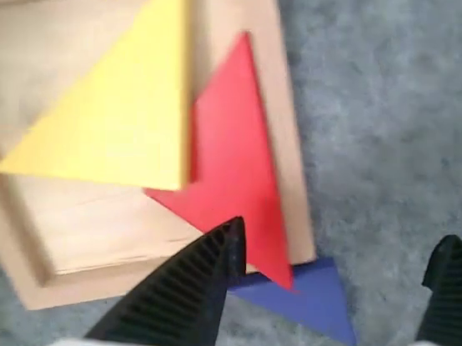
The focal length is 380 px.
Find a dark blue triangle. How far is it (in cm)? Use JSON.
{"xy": [308, 299], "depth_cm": 16.9}
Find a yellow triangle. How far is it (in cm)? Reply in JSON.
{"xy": [126, 112], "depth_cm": 13.9}
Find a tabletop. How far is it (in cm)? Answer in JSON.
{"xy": [417, 95], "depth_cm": 15.2}
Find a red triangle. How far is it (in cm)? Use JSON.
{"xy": [229, 162], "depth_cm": 14.6}
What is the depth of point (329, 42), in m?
0.143
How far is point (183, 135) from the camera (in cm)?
14.1
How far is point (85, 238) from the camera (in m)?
0.160
